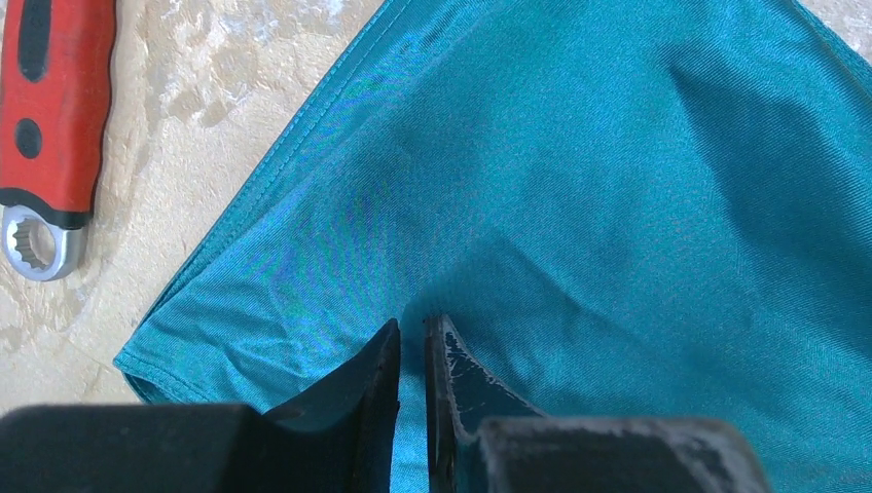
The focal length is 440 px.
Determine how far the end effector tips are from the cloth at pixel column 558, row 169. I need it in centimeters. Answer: 6.7 cm
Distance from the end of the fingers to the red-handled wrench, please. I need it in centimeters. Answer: 15.7 cm
